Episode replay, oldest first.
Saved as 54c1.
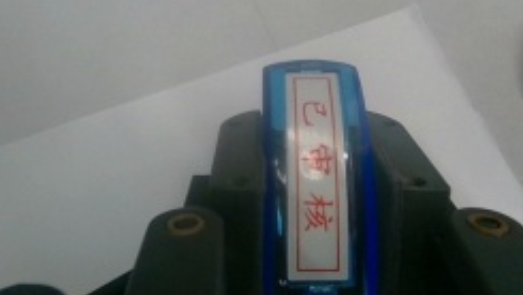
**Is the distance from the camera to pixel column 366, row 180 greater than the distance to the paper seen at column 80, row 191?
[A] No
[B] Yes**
A

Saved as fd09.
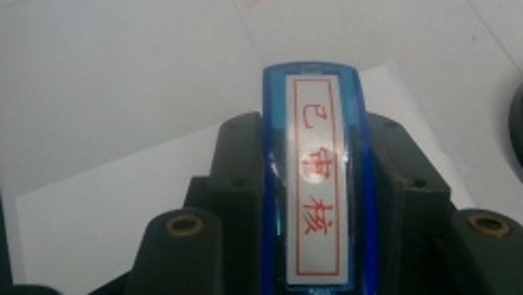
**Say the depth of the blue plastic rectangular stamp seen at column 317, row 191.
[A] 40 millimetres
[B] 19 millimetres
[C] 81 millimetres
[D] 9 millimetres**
C

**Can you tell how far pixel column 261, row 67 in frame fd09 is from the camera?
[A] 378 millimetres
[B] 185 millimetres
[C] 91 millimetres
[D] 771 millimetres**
B

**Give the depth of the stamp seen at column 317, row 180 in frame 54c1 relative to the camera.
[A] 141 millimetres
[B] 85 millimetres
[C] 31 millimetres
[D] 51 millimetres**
B

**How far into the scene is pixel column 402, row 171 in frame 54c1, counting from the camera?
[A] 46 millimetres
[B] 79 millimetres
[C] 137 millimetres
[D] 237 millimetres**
B

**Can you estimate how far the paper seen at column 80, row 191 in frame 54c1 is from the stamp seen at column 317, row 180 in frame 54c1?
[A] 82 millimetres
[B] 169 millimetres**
A

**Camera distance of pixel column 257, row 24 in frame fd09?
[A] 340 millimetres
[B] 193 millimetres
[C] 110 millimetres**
B

